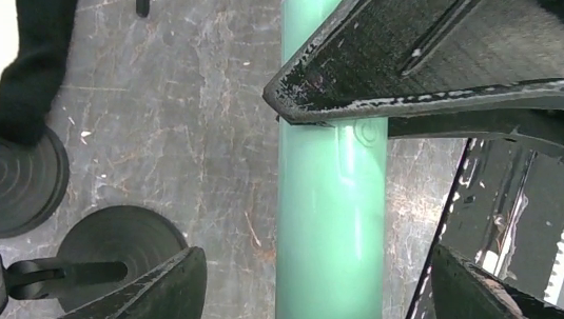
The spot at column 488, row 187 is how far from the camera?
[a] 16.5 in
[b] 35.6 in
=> [a] 16.5 in
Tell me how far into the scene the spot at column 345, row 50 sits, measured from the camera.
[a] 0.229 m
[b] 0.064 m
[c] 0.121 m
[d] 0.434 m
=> [c] 0.121 m
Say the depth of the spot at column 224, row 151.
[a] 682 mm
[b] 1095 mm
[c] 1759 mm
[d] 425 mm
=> [d] 425 mm
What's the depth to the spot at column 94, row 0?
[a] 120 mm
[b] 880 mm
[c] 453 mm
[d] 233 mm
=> [c] 453 mm
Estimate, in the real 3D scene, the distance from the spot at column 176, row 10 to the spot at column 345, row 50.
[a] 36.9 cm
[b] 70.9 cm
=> [a] 36.9 cm
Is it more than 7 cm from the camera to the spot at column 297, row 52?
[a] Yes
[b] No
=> [a] Yes
